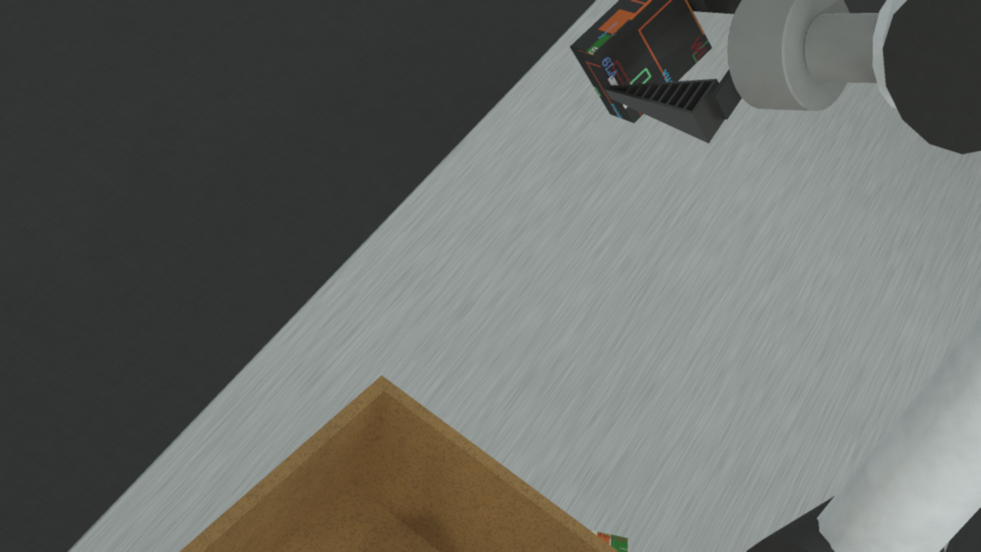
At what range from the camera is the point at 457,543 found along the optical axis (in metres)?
1.233

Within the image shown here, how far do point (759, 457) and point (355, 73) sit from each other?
5.546ft

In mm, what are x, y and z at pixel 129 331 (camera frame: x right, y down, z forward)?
(-539, 83, 2378)

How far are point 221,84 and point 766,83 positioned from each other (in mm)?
1904

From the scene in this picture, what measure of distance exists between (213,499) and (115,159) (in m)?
1.490

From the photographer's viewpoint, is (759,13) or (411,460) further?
(411,460)

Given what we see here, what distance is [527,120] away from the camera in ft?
5.465

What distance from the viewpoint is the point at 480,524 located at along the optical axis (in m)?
1.206

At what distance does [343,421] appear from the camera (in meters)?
1.162

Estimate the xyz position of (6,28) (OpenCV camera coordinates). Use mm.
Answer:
(-841, -429, 2766)

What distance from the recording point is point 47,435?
7.252ft

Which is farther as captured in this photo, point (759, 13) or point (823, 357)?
point (823, 357)

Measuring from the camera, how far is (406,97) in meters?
2.942

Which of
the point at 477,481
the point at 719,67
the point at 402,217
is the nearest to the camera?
the point at 477,481

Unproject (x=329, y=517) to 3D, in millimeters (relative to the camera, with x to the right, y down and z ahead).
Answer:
(-125, 189, 1244)

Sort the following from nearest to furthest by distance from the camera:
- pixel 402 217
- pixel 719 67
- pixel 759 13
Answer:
pixel 759 13, pixel 402 217, pixel 719 67

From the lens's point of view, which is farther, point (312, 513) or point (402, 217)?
point (402, 217)

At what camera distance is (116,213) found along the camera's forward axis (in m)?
2.537

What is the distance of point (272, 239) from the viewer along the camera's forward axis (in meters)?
2.593

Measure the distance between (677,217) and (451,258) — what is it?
0.269m

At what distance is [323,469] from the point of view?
3.873ft

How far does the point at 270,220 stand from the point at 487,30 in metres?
0.755

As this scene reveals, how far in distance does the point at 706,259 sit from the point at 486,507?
0.494 meters
